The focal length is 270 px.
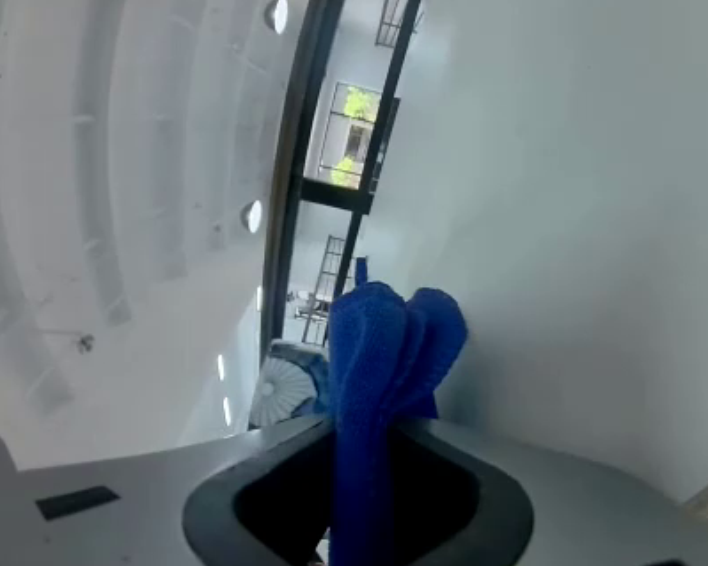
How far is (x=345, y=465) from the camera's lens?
3.43 inches

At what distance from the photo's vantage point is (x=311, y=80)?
1.886 ft

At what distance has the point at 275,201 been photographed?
2.329 feet

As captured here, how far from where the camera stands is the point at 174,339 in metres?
3.906

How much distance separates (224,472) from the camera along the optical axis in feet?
0.202

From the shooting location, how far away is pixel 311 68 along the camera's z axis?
55.3cm

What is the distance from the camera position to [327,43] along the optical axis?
537 millimetres

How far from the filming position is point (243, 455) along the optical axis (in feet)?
0.233

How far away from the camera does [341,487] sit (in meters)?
0.085

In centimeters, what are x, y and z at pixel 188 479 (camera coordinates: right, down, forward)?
(-4.5, 5.3, 5.6)
